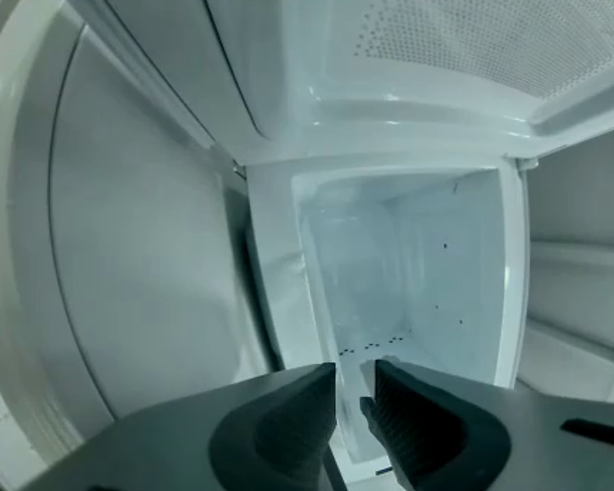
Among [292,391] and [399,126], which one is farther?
[399,126]

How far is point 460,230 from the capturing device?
19.0 cm

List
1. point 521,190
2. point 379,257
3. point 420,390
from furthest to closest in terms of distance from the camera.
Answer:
point 379,257 > point 521,190 > point 420,390

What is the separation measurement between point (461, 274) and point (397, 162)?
15.5 centimetres

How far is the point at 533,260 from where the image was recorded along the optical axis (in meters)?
0.22

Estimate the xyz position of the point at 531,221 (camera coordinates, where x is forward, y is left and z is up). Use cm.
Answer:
(22.1, -34.1, 4.2)

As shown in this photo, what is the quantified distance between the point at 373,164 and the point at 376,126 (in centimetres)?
3.9

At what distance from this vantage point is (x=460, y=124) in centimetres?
9.5

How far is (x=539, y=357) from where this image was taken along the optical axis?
0.662ft

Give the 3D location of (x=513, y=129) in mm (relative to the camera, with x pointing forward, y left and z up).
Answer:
(86, -122, 76)

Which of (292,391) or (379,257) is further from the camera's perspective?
(379,257)

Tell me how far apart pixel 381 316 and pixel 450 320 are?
0.563 feet

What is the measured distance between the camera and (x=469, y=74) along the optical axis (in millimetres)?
59

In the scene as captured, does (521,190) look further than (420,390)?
Yes

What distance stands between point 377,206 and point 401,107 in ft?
0.94

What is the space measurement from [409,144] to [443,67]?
6.2 centimetres

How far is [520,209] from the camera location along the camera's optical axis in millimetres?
136

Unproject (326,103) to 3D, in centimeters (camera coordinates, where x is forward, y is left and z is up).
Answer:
(8.8, -0.6, 6.4)

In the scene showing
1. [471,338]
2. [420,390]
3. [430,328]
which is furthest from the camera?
[430,328]

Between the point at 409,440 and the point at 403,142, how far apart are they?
15.3 cm

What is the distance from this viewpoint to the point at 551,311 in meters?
0.19

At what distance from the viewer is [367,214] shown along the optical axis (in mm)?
367

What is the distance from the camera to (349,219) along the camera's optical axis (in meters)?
0.37
